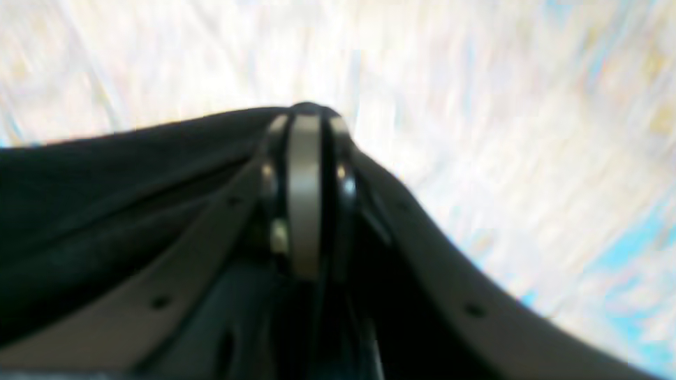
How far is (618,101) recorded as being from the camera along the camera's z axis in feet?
0.87

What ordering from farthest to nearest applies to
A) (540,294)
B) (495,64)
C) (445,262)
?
(495,64), (540,294), (445,262)

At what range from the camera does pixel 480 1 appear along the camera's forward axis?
0.977 ft

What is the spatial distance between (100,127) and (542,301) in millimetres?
320

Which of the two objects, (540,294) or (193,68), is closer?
(540,294)

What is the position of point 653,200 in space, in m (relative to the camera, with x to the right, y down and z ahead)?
(0.191, 0.006, 0.244)

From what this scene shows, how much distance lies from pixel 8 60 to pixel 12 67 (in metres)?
0.01

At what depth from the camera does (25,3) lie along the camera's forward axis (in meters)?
0.32

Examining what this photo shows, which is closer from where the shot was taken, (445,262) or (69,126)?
(445,262)

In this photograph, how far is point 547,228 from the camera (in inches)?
9.49

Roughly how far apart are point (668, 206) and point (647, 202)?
1.2 centimetres

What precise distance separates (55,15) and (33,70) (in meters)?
0.06

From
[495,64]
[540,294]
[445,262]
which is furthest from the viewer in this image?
[495,64]

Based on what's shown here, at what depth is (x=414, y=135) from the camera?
10.38 inches

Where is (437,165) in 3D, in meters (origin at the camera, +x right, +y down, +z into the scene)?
(0.065, -0.017, 0.256)

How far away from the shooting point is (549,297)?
0.751ft

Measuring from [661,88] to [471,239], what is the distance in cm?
17.1

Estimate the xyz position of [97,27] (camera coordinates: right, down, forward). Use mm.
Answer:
(-207, -140, 308)

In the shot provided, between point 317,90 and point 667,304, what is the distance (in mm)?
246

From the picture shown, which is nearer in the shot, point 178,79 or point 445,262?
point 445,262

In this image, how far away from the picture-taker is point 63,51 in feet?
0.99

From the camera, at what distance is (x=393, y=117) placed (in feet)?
0.88

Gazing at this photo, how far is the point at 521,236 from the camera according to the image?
240 millimetres
